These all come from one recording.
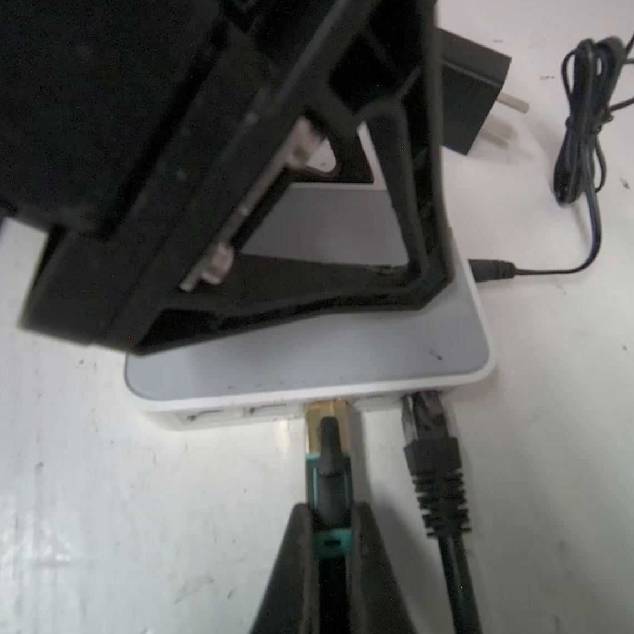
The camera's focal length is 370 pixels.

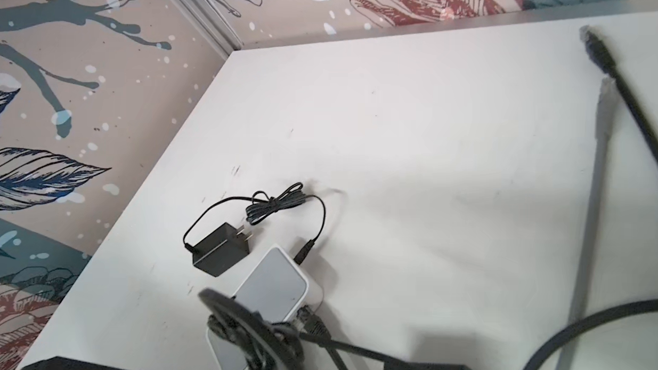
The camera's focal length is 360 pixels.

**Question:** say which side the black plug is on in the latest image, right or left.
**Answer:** left

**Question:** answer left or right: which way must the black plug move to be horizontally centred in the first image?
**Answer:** left

